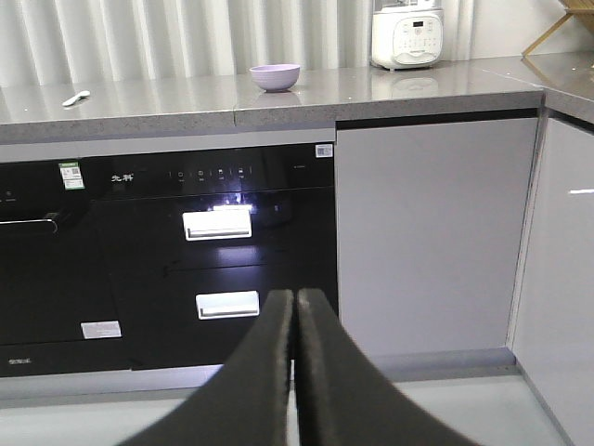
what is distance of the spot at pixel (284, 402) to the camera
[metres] The spot at pixel (284, 402) sits about 0.071 metres away.
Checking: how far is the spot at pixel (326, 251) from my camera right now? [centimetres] I'd estimate 118.1 centimetres.
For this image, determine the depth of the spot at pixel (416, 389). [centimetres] Roughly 133.0 centimetres.
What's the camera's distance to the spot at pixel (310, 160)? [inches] 42.6 inches or so.
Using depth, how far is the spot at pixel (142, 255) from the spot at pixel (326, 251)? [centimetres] I get 46.7 centimetres.
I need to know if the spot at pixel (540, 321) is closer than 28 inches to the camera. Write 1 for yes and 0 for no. 0
